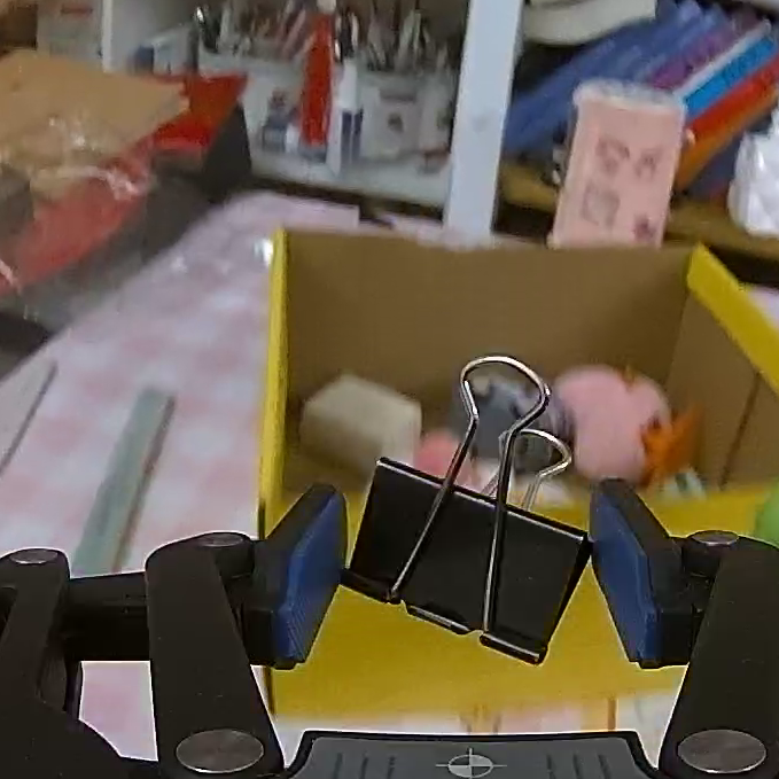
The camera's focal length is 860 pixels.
### For the longest reach from an image edge to the pink plush, should the arm enter from the right or left edge?
Left

### For a narrow frame that holds only half the photo, left or right, which half should go in so the pink plush is included?
Right

### Comparing closeness to the camera, which of these claims is accurate: the black binder clip is nearer or the pink plush is nearer?
The black binder clip is nearer

### Is a leftward sweep from the image centre the one that risks meeting the box at pixel 735,306?
No

### Suppose the pink plush and the black binder clip traded spots. Would the pink plush then be nearer the camera than the black binder clip?
Yes

